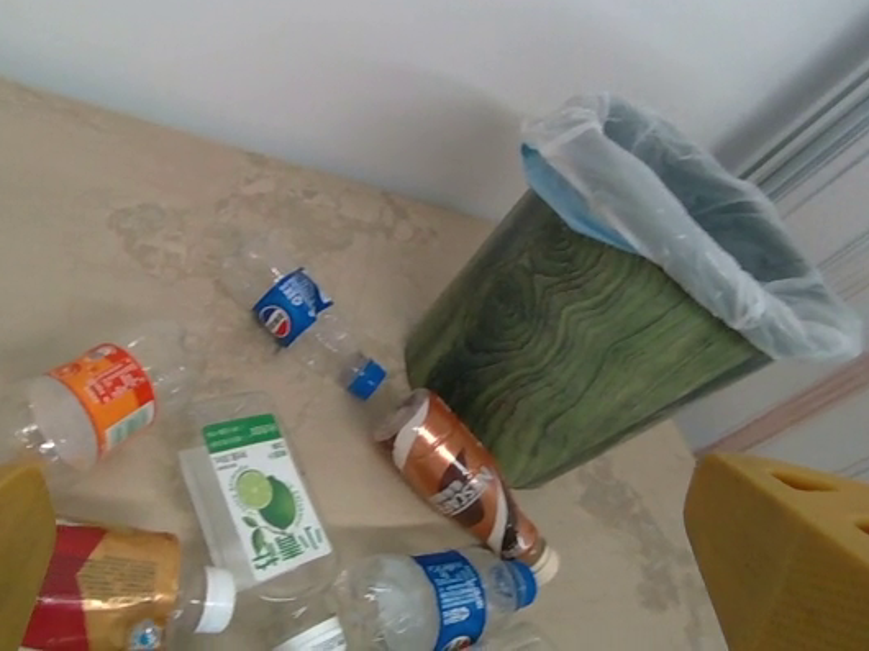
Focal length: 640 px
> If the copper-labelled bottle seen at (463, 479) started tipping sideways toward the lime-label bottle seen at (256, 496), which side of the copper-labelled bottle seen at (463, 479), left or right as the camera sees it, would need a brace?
Left
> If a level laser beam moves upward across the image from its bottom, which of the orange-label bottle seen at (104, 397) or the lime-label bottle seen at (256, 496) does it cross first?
The lime-label bottle
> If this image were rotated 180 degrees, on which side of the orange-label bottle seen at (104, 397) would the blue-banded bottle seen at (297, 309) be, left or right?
Left
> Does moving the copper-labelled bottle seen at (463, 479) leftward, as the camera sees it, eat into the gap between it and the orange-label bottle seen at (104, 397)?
Yes
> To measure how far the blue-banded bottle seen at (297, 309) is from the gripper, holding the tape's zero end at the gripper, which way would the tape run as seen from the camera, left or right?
Left
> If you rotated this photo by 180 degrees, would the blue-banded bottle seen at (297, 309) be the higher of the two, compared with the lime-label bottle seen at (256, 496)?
No
